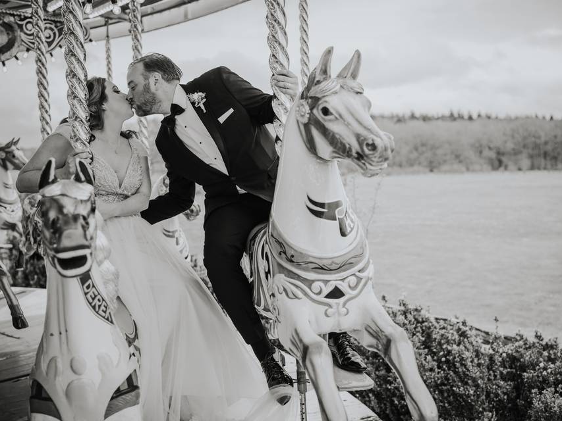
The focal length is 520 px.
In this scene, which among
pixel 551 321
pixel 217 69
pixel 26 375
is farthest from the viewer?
pixel 551 321

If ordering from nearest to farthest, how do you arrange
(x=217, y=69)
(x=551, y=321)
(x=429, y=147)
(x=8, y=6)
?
(x=217, y=69)
(x=8, y=6)
(x=551, y=321)
(x=429, y=147)

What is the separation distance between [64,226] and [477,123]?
745 centimetres

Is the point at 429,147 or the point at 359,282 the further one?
the point at 429,147

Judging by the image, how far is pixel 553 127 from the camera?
7224 mm

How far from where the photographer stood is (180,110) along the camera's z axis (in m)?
2.09

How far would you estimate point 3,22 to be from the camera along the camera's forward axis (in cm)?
446

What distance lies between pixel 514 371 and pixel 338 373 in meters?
2.04

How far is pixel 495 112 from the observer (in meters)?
7.61

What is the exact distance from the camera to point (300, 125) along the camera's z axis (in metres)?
1.69

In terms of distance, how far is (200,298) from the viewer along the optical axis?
2319mm

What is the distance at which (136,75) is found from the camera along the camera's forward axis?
79.5 inches

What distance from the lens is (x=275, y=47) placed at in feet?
6.36

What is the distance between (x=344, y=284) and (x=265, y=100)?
82 centimetres

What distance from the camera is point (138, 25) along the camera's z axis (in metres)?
2.54

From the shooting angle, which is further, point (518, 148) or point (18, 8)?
point (518, 148)

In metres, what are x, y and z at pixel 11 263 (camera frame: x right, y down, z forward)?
(-3.81, 0.75, 7.38)

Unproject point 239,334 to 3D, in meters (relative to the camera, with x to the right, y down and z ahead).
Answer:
(-0.20, 0.59, 2.46)

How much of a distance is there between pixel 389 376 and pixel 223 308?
5.71 feet

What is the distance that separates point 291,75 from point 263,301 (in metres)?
0.85

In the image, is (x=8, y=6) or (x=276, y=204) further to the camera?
(x=8, y=6)

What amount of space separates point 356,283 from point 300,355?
296mm

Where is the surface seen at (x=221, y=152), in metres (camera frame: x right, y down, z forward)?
(-0.23, -0.23, 2.06)
